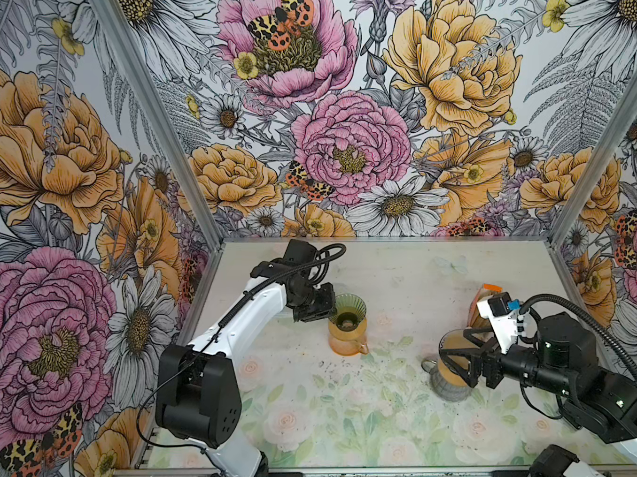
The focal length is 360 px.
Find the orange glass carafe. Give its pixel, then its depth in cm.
(346, 348), 96.0 cm
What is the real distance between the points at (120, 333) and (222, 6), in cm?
76.0
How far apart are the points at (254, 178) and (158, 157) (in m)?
0.258
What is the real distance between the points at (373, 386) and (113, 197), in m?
0.744
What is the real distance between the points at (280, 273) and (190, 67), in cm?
62.9
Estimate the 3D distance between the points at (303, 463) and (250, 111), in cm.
88.2
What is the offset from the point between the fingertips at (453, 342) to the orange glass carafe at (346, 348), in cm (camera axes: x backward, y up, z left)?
-29.4, -7.3, 22.0
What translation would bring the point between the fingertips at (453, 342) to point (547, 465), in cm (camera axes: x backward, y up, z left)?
-0.1, -22.9, -17.7
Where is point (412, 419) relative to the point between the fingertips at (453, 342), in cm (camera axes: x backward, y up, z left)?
-18.7, -22.1, 5.4
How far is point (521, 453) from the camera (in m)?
0.808
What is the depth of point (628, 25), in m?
0.804
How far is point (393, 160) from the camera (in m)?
1.059
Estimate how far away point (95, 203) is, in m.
0.736
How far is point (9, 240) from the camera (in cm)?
56.0
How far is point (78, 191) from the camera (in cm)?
69.2
